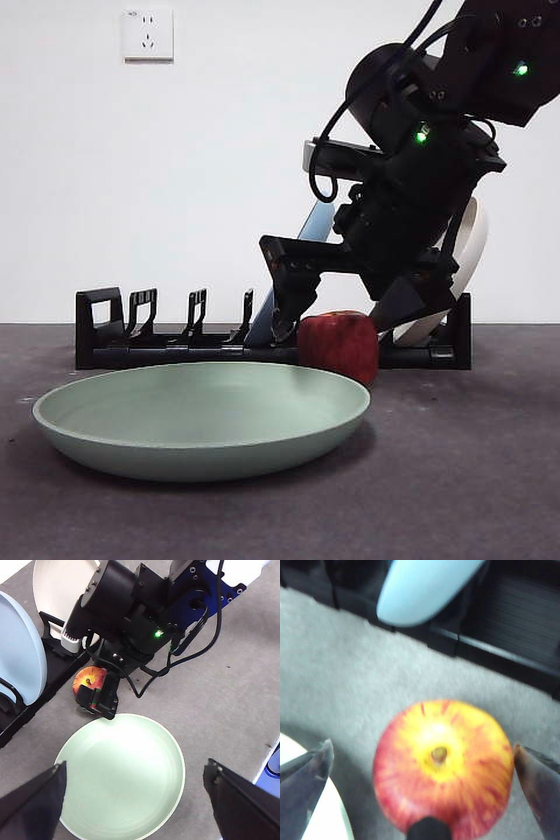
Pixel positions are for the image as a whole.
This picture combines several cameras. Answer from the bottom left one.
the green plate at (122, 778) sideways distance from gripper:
Left: 22 mm
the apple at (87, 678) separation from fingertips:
375 mm
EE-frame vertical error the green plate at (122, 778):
Down: 183 mm
